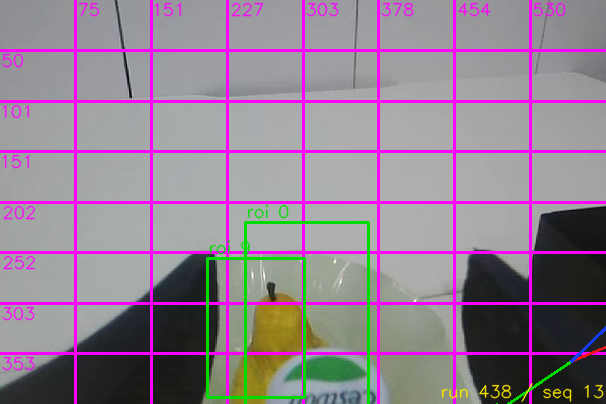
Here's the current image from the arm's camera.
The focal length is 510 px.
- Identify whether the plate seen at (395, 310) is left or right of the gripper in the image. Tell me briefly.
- The answer is right.
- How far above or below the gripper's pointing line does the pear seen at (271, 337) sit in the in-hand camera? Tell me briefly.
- Roughly 12.3 cm down.
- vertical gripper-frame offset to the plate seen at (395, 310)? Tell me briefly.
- 15.7 cm down.
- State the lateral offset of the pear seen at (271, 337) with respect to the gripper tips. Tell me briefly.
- Approximately 3.6 cm to the left.
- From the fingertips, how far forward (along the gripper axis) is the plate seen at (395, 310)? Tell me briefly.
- 19.1 cm in the pointing direction.
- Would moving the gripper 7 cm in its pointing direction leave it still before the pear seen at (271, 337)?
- Yes
